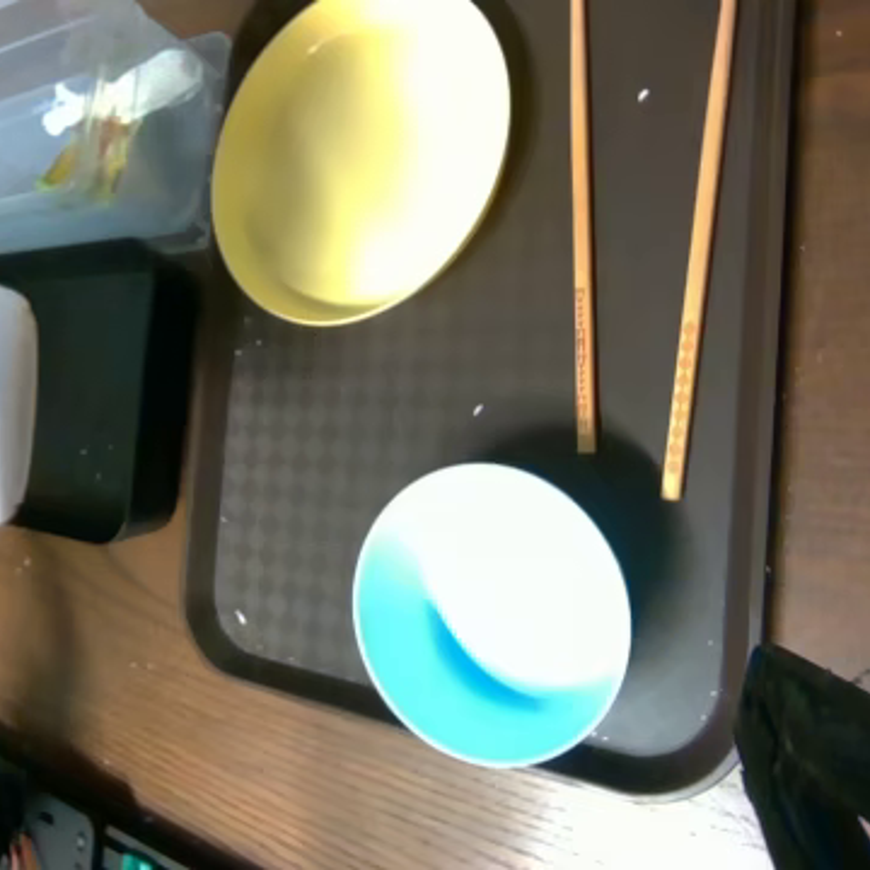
Give the along-axis distance from the fingertip plane to the green-and-yellow snack wrapper near (95,141). (in cm) About 37 cm
Find the left/right offset of the green-and-yellow snack wrapper near (95,141) relative to the tips of the gripper. (in cm) Left 13 cm
